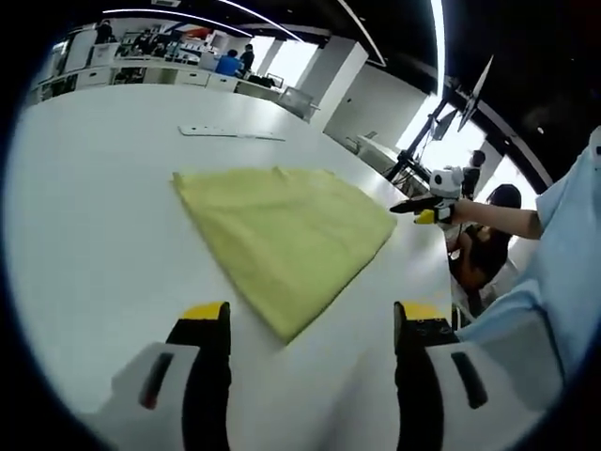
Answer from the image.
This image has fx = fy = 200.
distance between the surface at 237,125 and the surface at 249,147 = 0.134 meters
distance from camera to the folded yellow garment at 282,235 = 0.221 meters
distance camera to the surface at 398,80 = 3.702 meters
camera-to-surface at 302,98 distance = 2.517 meters
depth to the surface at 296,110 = 2.559 meters
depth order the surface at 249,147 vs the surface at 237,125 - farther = the surface at 237,125
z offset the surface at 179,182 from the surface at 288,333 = 0.056 meters
